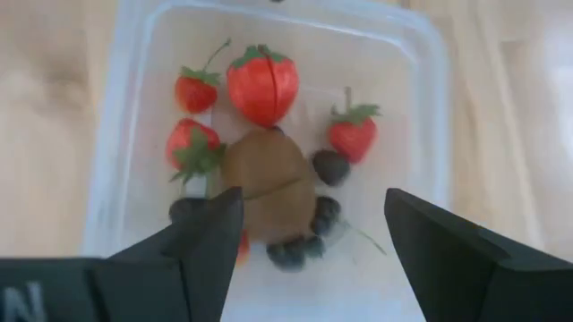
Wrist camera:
**If the picture were rotated 270 degrees clockwise, would the red strawberry located at (x=193, y=148) appear below or above the dark berry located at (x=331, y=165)? Return JSON.**
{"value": "below"}

**After the wrist spins the camera half a turn around its viewing axis, where would the red strawberry located at (x=193, y=148) be relative to the dark berry: right or left? Return JSON.**
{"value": "right"}

